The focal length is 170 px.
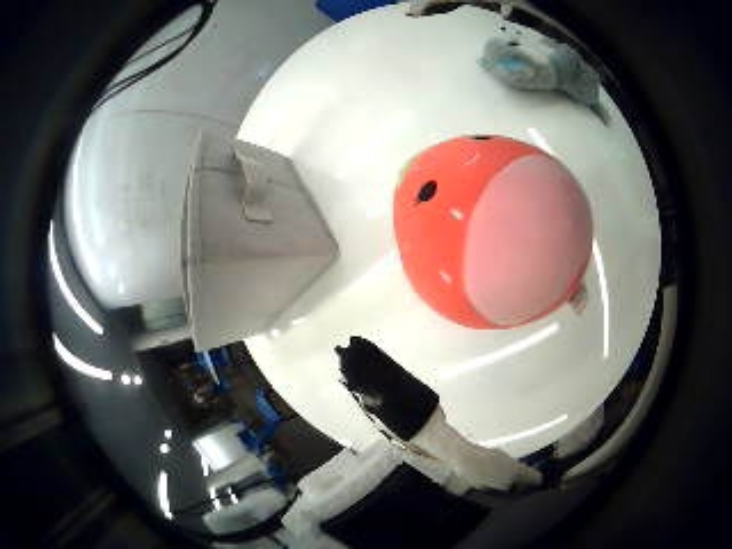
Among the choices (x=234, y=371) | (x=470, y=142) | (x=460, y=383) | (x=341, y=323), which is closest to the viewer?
(x=470, y=142)

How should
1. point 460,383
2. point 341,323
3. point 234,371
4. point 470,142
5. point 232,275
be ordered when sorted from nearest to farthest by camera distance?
point 470,142, point 232,275, point 460,383, point 341,323, point 234,371

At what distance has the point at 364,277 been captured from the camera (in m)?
0.20

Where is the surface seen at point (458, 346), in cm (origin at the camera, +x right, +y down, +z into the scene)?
(9.6, 7.6, 15.1)

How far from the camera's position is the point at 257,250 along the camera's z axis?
12.5cm

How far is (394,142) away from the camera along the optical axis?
0.17 meters

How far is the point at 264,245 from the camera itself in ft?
0.43

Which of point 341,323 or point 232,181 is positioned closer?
point 232,181

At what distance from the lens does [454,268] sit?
0.208 feet

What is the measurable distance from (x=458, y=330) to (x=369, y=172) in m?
0.20

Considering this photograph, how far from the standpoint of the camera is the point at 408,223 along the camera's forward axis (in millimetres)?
86

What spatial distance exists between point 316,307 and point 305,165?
0.751 feet

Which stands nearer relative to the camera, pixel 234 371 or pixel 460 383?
pixel 460 383

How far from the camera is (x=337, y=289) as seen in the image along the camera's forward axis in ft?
0.75

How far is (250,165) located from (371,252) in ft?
0.54

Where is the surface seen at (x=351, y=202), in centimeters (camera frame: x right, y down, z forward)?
(-1.5, -8.5, 20.5)

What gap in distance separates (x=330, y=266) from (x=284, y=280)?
64 mm

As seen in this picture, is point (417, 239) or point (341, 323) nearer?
point (417, 239)

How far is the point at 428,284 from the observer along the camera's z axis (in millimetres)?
81

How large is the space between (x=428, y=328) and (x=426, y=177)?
14.5 cm

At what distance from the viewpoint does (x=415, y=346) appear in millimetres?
176

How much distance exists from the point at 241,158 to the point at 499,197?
0.22 m

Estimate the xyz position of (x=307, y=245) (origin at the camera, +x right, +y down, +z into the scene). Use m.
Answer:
(-0.059, -0.026, 0.176)
